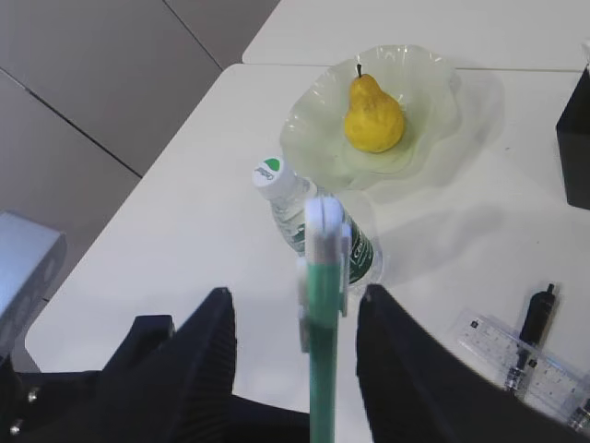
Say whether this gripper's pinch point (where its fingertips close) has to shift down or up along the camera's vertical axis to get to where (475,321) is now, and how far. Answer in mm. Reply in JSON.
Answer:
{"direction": "down", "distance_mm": 74}

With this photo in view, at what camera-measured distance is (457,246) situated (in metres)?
0.436

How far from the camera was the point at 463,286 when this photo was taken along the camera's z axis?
0.412 meters

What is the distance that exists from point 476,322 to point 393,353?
1.099 ft

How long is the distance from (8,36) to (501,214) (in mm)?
1078

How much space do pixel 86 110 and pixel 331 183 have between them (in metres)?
0.868

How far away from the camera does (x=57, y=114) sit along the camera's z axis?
3.663ft

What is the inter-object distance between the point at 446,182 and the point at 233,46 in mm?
1159

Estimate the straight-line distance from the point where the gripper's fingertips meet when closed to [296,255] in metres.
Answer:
0.418

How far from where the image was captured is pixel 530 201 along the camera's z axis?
0.423 metres

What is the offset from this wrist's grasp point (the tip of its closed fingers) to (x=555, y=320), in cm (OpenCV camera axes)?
(20.5, 6.6, 23.8)

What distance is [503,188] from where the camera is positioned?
445 mm

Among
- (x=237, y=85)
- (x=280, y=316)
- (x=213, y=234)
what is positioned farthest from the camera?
(x=237, y=85)

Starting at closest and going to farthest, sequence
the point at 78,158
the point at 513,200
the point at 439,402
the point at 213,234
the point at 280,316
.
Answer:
the point at 439,402 < the point at 513,200 < the point at 280,316 < the point at 213,234 < the point at 78,158

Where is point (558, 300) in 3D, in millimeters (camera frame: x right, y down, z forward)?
(210, 77, 366)

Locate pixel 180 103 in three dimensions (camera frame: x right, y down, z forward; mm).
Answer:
(-350, -300, 1365)

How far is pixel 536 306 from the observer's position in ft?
1.190

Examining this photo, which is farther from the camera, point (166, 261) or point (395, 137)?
point (166, 261)

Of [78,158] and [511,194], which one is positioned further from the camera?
[78,158]

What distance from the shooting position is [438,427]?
0.062m

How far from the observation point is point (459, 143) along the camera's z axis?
1.652ft

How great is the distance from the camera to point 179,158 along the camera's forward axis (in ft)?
2.655

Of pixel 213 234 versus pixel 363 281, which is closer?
pixel 363 281

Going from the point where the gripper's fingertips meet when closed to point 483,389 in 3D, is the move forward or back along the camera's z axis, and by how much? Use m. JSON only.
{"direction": "back", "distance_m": 0.048}

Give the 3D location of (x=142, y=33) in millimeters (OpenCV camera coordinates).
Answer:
(-418, -461, 1236)

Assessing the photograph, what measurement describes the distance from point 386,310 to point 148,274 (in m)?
0.624

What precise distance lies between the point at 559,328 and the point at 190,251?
46.3cm
